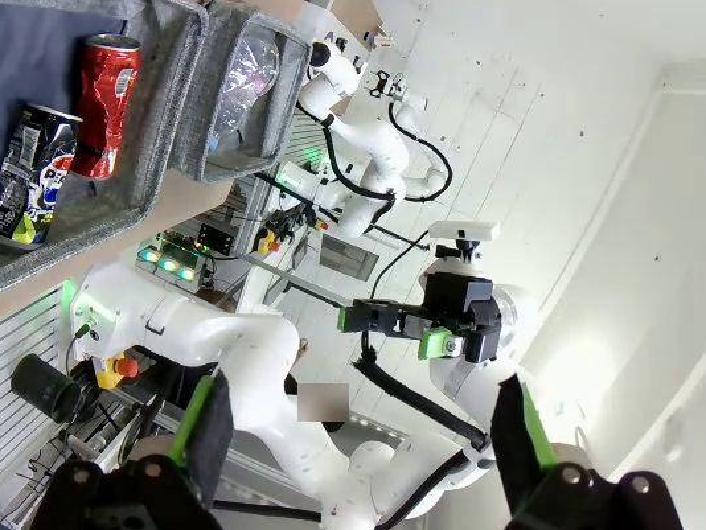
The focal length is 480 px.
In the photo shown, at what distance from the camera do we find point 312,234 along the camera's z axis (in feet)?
9.633

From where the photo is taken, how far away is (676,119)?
2845 millimetres

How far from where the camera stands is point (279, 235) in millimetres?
2059

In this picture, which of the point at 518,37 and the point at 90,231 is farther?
the point at 518,37

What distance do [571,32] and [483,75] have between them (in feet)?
2.671

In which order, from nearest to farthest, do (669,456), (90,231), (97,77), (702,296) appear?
(97,77), (90,231), (669,456), (702,296)

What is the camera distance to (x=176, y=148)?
534mm

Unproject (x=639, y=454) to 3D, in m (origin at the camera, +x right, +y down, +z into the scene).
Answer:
(1.441, 0.942, 1.984)

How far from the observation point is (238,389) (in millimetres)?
694

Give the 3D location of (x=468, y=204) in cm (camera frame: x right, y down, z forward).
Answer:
(89.4, -46.9, 362.5)

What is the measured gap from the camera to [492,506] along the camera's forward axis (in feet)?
9.783

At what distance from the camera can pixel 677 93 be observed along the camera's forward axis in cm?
291.0

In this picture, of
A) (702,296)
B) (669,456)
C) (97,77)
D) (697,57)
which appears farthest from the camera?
(697,57)

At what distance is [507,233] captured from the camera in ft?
11.986

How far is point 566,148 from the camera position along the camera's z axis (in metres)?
3.412

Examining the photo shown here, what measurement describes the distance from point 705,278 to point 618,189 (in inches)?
61.52

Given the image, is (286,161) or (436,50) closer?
(286,161)

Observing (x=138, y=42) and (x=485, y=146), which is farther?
(x=485, y=146)

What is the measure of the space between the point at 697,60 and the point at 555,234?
6.033 feet

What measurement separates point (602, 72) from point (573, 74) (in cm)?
25.1

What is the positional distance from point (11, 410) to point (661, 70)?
4.311 metres

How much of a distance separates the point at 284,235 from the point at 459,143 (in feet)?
6.340

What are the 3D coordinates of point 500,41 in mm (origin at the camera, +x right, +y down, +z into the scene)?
(1117, -1681, 3246)
